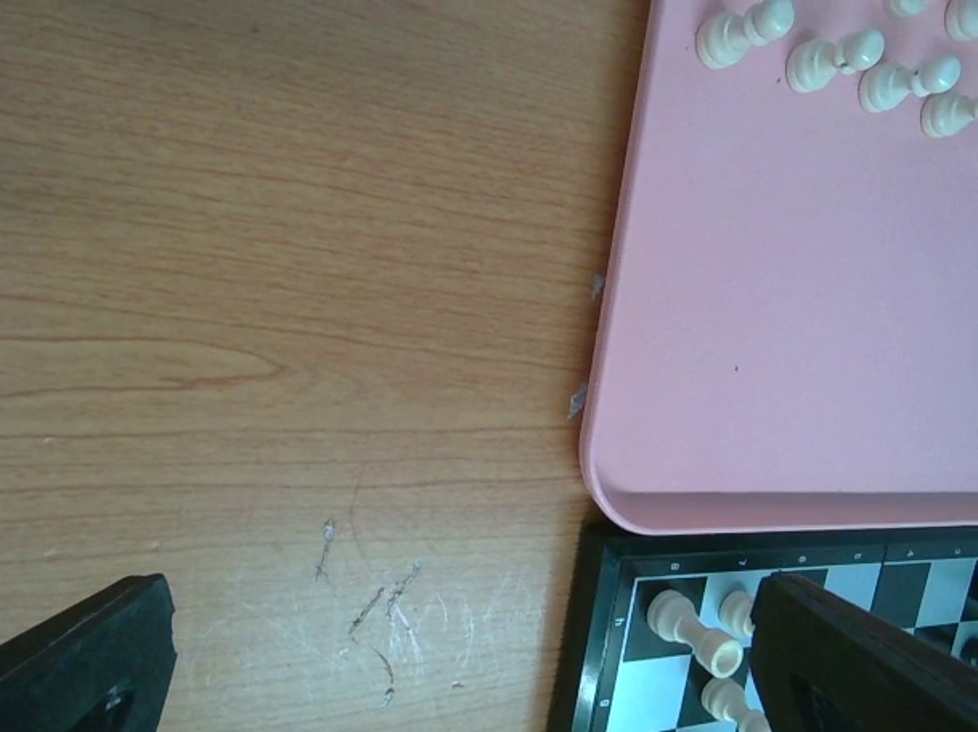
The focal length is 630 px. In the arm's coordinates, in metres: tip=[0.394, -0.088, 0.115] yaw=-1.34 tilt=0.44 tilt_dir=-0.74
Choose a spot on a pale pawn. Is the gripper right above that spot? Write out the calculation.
Pale pawn: pixel (815, 63)
Going straight down, the gripper lands at: (338, 443)
Gap right in the picture ≈ 0.160 m
Gap up in the picture ≈ 0.120 m
Picture right, in the arm's axes = (cos(yaw), sin(yaw)) = (cos(-1.34), sin(-1.34)) = (0.229, -0.973)
Picture up, in the arm's axes = (-sin(yaw), cos(yaw)) = (0.973, 0.229)
Move = gap right × picture right + gap up × picture up = 0.160 × (0.229, -0.973) + 0.120 × (0.973, 0.229) = (0.153, -0.128) m
Target = tip + move = (0.394, -0.088) + (0.153, -0.128) = (0.547, -0.216) m
Length of the move = √(0.153² + (-0.128)²) = 0.199 m
Lined up (within 0.02 m)? 0.199 ≥ 0.02, so no
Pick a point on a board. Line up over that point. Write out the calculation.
Board: pixel (627, 710)
Going straight down, the gripper lands at: (338, 443)
Gap right in the picture ≈ 0.098 m
Gap up in the picture ≈ -0.107 m
Picture right, in the arm's axes = (cos(yaw), sin(yaw)) = (cos(-1.34), sin(-1.34)) = (0.229, -0.973)
Picture up, in the arm's axes = (-sin(yaw), cos(yaw)) = (0.973, 0.229)
Move = gap right × picture right + gap up × picture up = 0.098 × (0.229, -0.973) + (-0.107) × (0.973, 0.229) = (-0.082, -0.120) m
Target = tip + move = (0.394, -0.088) + (-0.082, -0.120) = (0.312, -0.208) m
Length of the move = √((-0.082)² + (-0.120)²) = 0.145 m
Lined up before moving (within 0.02 m)? 0.145 ≥ 0.02, so no
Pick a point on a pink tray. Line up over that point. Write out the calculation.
Pink tray: pixel (782, 384)
Going straight down, the gripper lands at: (338, 443)
Gap right in the picture ≈ 0.171 m
Gap up in the picture ≈ 0.008 m
Picture right, in the arm's axes = (cos(yaw), sin(yaw)) = (cos(-1.34), sin(-1.34)) = (0.229, -0.973)
Picture up, in the arm's axes = (-sin(yaw), cos(yaw)) = (0.973, 0.229)
Move = gap right × picture right + gap up × picture up = 0.171 × (0.229, -0.973) + 0.008 × (0.973, 0.229) = (0.047, -0.165) m
Target = tip + move = (0.394, -0.088) + (0.047, -0.165) = (0.441, -0.253) m
Length of the move = √(0.047² + (-0.165)²) = 0.172 m
Lined up before moving (within 0.02 m)? 0.172 ≥ 0.02, so no
